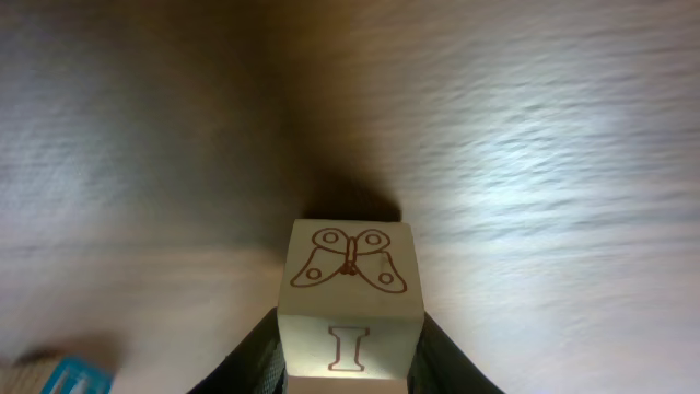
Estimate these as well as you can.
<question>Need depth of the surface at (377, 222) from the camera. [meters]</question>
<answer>0.096 meters</answer>
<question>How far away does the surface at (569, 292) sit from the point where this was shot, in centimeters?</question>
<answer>12.5 centimeters</answer>
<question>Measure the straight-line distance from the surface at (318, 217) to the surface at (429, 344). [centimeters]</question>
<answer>4.5 centimeters</answer>
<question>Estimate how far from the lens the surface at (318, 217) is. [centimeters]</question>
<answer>10.2 centimeters</answer>
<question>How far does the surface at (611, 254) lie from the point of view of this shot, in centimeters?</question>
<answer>11.2 centimeters</answer>
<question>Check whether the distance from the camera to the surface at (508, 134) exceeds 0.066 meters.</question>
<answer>Yes</answer>
